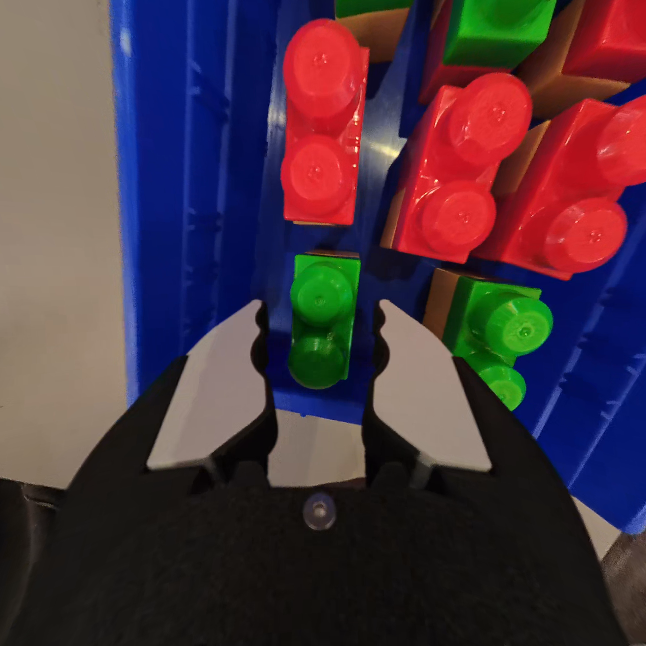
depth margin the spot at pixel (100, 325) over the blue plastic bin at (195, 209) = 4.0 in.
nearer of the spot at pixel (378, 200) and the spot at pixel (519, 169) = The spot at pixel (519, 169).
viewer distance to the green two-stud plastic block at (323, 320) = 4.6 in.
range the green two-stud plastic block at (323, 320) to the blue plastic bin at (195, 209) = 2.8 in.
